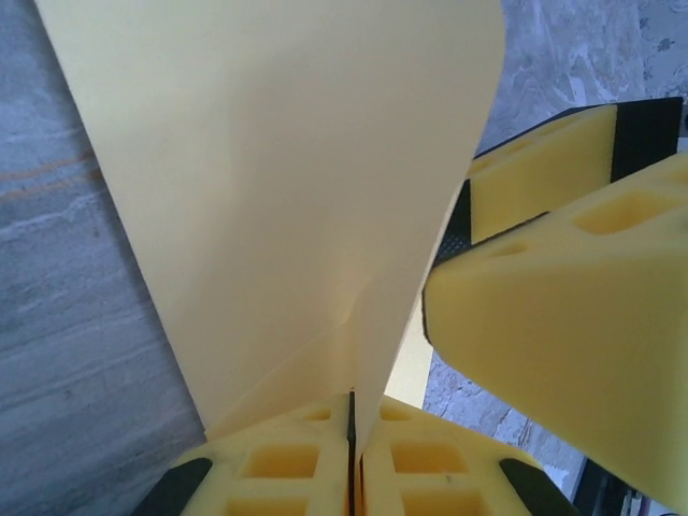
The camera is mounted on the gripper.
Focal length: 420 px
Question: How far is the paper seen at (281, 194) from where the picture was taken?
A: 3.7 inches
B: 2.5 inches
Answer: A

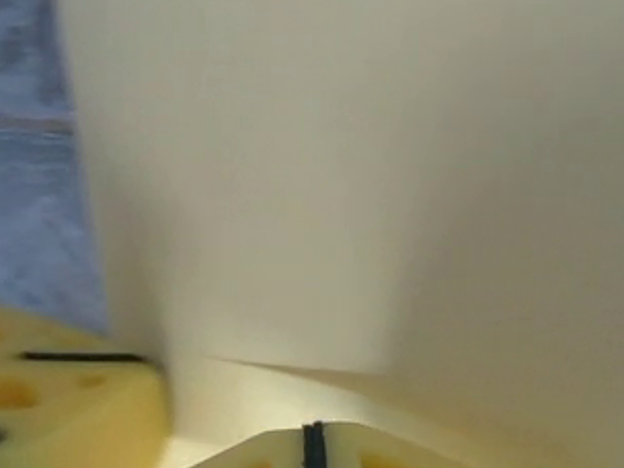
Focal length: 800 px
Question: How far is the spot at pixel (249, 210) from where the picture was taken?
A: 2.1 inches
B: 4.5 inches
C: 0.9 inches
D: 0.4 inches
Answer: B

